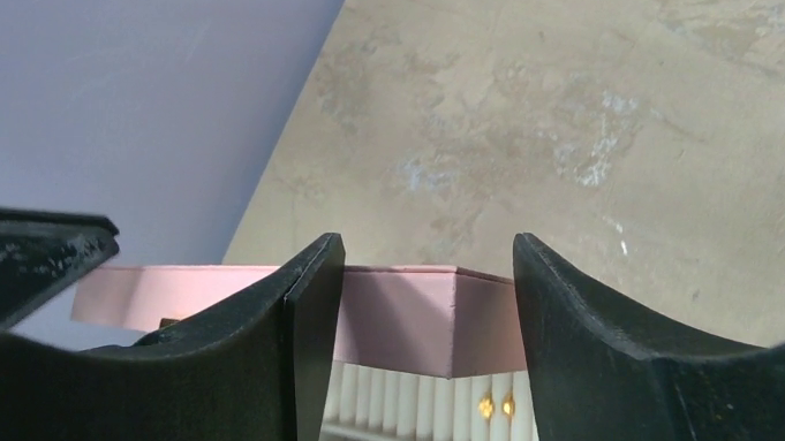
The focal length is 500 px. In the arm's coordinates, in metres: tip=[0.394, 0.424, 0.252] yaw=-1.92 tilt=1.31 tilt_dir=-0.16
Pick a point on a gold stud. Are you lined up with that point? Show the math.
Gold stud: pixel (487, 407)
Spot straight below the gripper: (633, 316)
Error right in the picture ≈ -0.075 m
Error up in the picture ≈ -0.055 m
Picture right, in the arm's axes = (cos(yaw), sin(yaw)) = (cos(-1.92), sin(-1.92)) = (-0.342, -0.940)
Picture up, in the arm's axes = (-sin(yaw), cos(yaw)) = (0.940, -0.342)
Move = error right × picture right + error up × picture up = -0.075 × (-0.342, -0.940) + (-0.055) × (0.940, -0.342) = (-0.026, 0.089) m
Goal = tip + move = (0.394, 0.424) + (-0.026, 0.089) = (0.368, 0.513) m
Length of the move = √((-0.026)² + 0.089²) = 0.093 m
Lined up (within 0.02 m)? 0.093 ≥ 0.02, so no
